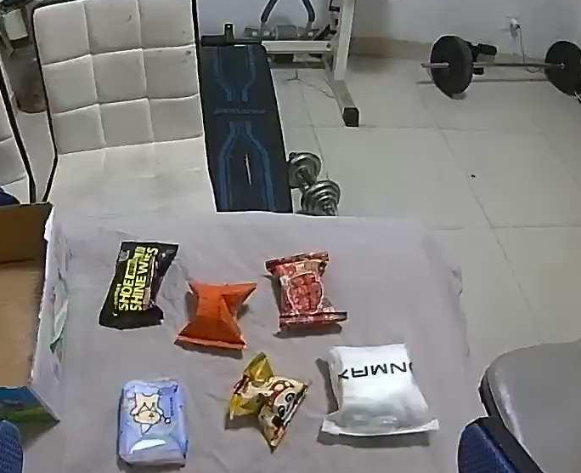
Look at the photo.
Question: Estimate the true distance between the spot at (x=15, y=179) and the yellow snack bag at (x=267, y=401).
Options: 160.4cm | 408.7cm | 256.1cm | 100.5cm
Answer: 100.5cm

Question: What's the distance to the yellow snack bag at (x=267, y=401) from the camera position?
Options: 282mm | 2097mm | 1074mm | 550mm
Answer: 550mm

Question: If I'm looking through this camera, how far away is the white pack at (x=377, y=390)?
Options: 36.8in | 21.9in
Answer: 21.9in

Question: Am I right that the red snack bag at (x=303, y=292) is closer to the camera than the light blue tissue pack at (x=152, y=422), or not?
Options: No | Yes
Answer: No

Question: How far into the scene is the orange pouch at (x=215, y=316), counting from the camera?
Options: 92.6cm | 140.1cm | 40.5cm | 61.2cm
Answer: 61.2cm

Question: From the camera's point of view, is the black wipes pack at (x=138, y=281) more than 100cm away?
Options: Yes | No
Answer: No

